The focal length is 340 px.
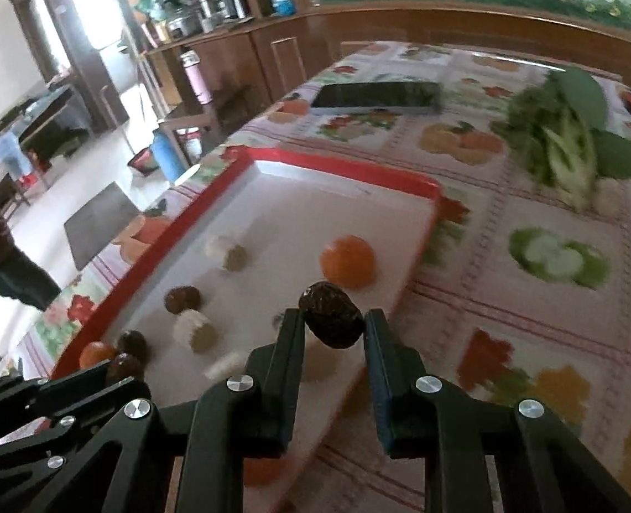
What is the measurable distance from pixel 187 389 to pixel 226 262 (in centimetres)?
9.7

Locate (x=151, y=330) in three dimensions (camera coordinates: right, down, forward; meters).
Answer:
(-0.129, 0.060, 0.242)

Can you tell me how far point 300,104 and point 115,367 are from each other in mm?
389

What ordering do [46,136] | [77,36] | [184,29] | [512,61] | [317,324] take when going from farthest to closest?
[46,136] → [77,36] → [184,29] → [512,61] → [317,324]

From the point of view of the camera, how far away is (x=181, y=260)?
0.285 m

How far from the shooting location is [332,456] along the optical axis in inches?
6.47

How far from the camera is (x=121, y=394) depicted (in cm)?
13.1

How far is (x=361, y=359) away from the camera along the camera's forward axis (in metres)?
0.195

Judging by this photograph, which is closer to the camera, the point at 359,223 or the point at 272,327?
the point at 272,327

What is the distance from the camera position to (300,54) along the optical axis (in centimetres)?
124.6

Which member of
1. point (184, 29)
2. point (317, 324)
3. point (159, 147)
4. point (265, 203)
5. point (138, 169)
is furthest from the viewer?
point (138, 169)

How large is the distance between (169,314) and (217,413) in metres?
0.202

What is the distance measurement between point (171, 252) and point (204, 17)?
157.3 centimetres

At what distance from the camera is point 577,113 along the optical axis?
236mm

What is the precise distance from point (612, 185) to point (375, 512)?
285 millimetres

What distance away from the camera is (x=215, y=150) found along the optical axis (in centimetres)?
38.5

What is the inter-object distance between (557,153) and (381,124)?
0.644 feet

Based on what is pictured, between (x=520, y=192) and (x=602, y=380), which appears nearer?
(x=602, y=380)

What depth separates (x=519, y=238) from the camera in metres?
0.220

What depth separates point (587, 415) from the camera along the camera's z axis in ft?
0.433

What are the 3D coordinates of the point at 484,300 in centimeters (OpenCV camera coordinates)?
(10.8, 3.0, 20.0)

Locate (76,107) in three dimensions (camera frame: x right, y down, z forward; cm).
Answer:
(-259.1, -151.7, 271.1)

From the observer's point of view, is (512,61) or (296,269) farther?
(512,61)
